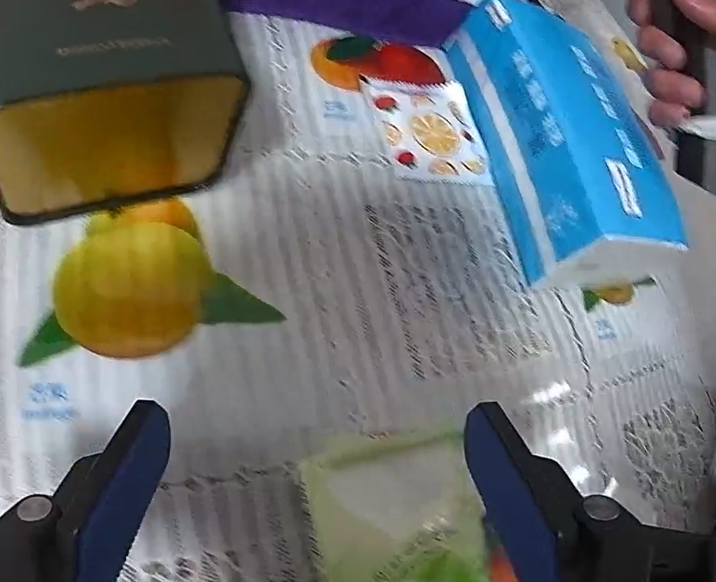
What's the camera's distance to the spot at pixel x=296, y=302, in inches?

6.8 in.

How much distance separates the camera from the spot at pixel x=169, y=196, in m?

0.167 m.

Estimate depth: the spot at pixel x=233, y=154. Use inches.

7.3 in.

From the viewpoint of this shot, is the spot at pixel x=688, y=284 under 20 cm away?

No.

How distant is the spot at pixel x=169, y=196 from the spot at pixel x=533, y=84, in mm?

173 mm.

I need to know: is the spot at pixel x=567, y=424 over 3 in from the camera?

Yes.

